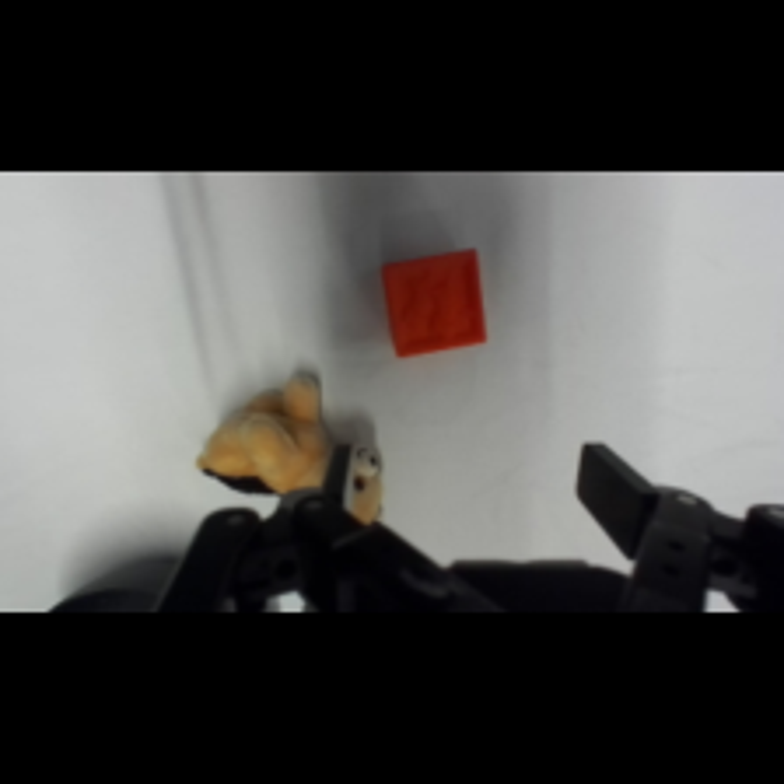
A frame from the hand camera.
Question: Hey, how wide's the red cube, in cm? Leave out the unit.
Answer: 5.8

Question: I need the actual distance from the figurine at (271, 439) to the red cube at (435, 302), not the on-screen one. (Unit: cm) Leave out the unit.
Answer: 12.5

